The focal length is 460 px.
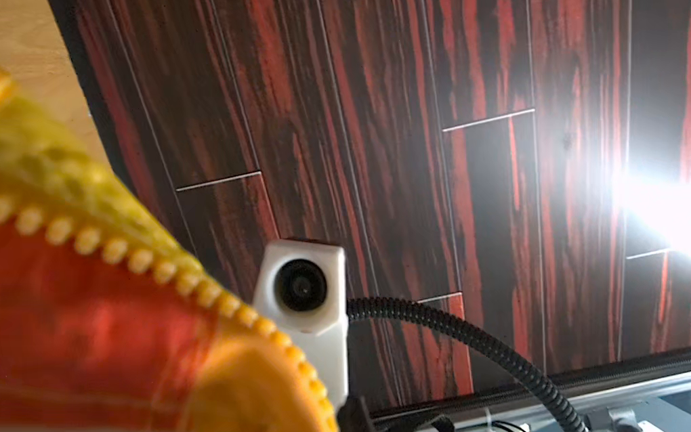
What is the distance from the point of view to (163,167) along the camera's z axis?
0.54 meters

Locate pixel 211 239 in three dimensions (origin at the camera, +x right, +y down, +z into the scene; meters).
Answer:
(-0.173, 0.025, 0.586)

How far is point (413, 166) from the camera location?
0.56 metres

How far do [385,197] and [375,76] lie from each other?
0.468 feet

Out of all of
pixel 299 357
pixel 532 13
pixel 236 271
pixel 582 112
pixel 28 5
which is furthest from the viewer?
pixel 236 271

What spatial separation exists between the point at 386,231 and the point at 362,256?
1.84 inches

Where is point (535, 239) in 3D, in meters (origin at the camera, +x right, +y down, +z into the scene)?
(0.247, 0.024, 0.617)

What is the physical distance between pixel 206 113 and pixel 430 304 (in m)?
0.38

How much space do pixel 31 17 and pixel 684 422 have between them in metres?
0.97

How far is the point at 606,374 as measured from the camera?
0.72m

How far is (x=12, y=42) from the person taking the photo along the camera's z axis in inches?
13.73

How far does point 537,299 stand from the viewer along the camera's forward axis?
661 mm

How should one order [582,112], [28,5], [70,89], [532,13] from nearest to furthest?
[28,5] < [70,89] < [532,13] < [582,112]

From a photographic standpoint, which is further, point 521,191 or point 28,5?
point 521,191

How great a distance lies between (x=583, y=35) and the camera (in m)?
0.51

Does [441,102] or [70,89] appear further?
[441,102]

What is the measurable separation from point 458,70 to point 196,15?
298 mm

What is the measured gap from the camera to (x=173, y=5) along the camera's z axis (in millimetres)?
461

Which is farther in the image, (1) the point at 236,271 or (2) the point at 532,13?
(1) the point at 236,271

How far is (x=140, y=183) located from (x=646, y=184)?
0.63 m

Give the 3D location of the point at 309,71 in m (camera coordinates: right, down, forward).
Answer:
(-0.040, -0.155, 0.501)

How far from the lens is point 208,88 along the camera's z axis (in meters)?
0.50

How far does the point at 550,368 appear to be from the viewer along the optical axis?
0.72 m
